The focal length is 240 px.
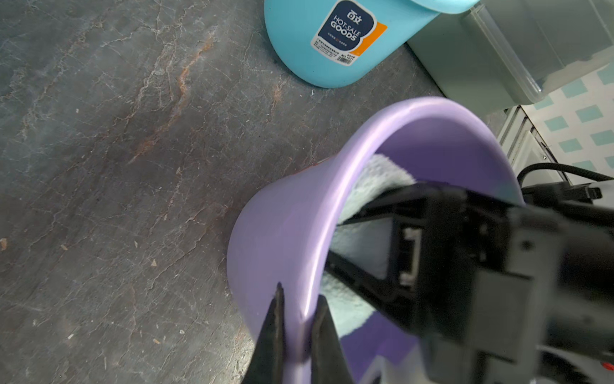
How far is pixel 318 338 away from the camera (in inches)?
2.79

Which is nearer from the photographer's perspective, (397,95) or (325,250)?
(325,250)

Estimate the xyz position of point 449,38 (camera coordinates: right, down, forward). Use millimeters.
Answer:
(225, -228, 378)

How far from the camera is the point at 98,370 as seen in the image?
0.667 feet

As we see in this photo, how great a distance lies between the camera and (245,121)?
29.0 centimetres

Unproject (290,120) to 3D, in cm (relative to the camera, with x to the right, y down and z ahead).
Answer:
(-2.3, -9.0, 31.6)

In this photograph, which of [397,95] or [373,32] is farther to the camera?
[397,95]

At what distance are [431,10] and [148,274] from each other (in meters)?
0.342

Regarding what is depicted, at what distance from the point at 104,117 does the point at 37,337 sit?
185 mm

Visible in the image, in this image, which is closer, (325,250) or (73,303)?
(325,250)

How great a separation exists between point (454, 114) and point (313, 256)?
0.100m

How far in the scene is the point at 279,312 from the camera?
79mm

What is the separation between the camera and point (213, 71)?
282 millimetres

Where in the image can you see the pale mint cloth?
(367, 240)

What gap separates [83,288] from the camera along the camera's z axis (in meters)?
0.206

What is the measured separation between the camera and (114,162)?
22.8 cm

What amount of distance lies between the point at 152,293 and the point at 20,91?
0.696 ft

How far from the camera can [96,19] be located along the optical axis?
0.783ft
